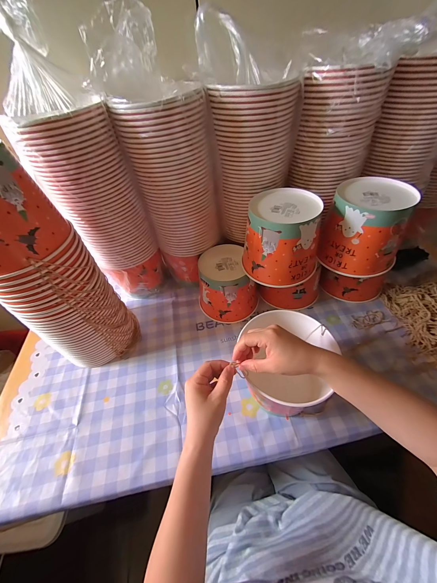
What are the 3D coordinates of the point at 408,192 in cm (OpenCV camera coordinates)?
(33.1, -17.2, 39.3)

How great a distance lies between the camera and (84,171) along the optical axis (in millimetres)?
384

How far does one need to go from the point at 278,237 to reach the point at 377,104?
27.4 cm

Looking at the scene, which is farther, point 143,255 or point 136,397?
point 143,255

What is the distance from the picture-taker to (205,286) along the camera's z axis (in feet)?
1.717

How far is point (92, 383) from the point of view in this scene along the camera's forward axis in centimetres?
50.4

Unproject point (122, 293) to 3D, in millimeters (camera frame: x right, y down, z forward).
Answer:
(-286, 7, 677)

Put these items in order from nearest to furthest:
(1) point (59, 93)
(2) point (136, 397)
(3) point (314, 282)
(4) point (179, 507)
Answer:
(4) point (179, 507), (1) point (59, 93), (2) point (136, 397), (3) point (314, 282)

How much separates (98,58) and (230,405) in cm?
58.8

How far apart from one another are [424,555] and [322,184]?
1.842 feet

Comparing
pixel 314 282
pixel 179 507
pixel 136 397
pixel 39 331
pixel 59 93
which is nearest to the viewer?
pixel 179 507

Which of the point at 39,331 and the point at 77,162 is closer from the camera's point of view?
the point at 77,162

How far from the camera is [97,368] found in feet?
1.724

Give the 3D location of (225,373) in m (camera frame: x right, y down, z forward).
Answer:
(0.010, 0.117, 0.323)

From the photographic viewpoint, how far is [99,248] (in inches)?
19.71

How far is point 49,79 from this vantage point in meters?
0.343

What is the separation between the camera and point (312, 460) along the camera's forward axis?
469 millimetres

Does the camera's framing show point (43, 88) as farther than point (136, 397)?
No

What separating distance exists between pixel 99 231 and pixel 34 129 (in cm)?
17.9

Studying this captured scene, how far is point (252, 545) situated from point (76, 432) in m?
0.375

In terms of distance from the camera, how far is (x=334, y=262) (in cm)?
46.7

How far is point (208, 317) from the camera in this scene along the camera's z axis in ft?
1.953

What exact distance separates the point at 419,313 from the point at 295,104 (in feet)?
1.632
